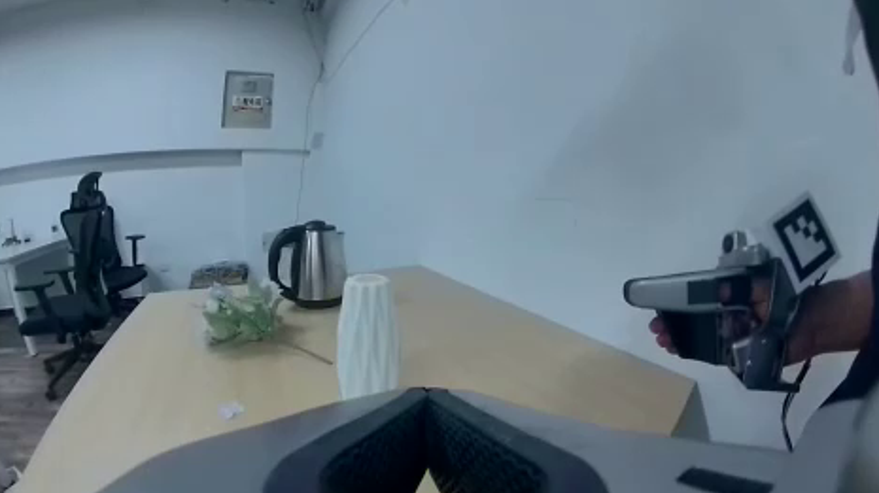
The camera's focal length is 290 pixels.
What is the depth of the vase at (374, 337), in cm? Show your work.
Actual span ≈ 6.2 cm
Edges: (337, 337), (397, 337)
Apparent span = 397 - 337 = 60 px
Depth = focal length * actual span / apparent span = 290 * 6.2 / 60 = 30.0 cm
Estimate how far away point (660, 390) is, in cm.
37.8
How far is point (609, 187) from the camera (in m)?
0.524
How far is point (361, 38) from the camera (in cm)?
157.1
